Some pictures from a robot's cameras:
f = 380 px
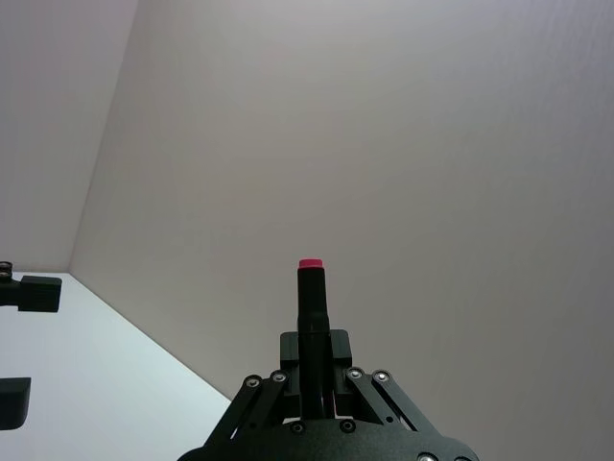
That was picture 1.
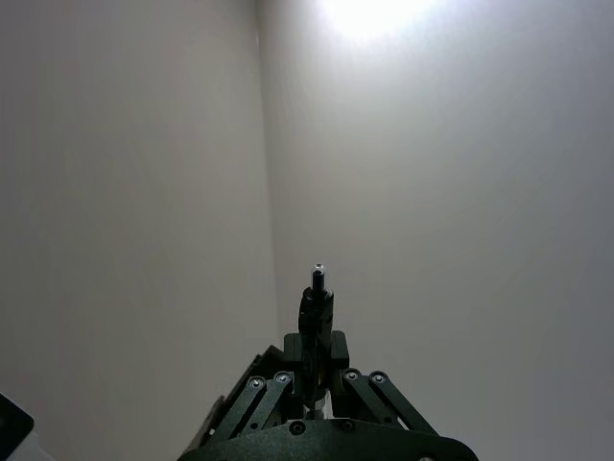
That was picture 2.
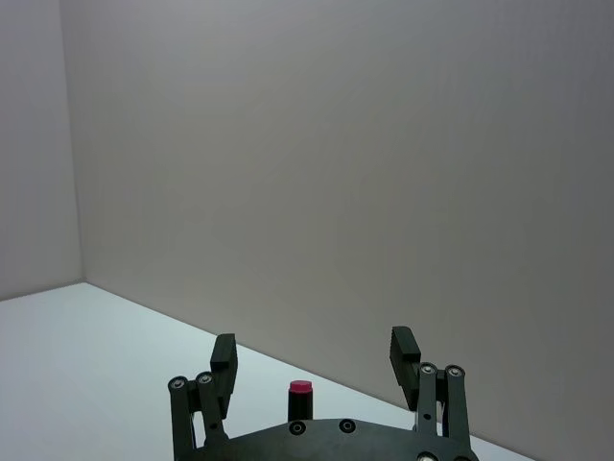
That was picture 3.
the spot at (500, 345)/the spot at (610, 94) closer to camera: The spot at (610, 94).
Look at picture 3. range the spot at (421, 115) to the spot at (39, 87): 0.709 m.
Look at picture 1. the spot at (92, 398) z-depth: 0.436 m.
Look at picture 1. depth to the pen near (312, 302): 0.155 m.
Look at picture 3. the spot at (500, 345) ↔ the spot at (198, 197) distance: 0.448 m.
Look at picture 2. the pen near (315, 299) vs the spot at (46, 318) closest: The pen near (315, 299).
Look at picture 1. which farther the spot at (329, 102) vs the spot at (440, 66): The spot at (329, 102).
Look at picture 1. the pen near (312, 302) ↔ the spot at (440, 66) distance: 0.344 m.
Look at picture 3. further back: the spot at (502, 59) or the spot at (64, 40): The spot at (64, 40).
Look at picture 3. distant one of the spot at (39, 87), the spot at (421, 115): The spot at (39, 87).
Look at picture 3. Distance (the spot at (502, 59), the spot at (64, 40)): 0.769 m.
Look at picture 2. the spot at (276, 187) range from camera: 0.982 m.
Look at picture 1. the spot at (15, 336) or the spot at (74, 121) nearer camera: The spot at (15, 336).
